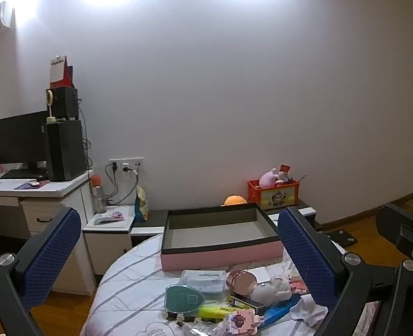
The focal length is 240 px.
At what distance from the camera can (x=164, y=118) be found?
1.571m

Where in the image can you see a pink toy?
(241, 321)

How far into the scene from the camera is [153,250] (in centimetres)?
58.7

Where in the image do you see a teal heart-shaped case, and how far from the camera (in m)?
(185, 298), 0.365 m

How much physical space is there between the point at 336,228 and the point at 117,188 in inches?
74.21

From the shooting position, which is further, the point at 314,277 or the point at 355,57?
the point at 355,57

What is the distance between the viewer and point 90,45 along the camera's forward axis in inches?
55.29

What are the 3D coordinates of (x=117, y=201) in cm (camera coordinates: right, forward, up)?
(-63.4, 162.7, -25.6)

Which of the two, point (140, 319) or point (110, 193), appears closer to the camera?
point (140, 319)

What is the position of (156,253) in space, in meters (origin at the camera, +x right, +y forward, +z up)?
(-0.120, 0.572, -0.220)

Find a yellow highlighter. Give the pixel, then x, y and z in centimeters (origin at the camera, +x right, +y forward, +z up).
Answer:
(219, 311), at (3.0, 35.0, -24.4)

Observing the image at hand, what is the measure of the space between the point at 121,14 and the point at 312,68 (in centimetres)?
151.9

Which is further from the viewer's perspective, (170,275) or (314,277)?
(170,275)

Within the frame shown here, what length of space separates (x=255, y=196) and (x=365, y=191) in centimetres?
126.3

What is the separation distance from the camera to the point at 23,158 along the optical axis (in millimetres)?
1330

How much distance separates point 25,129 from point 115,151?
27.49 inches

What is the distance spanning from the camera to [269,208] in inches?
61.01

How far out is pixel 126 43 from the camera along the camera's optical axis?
4.717 ft

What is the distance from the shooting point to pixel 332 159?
179.0 centimetres

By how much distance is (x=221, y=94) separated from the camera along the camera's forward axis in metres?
1.587
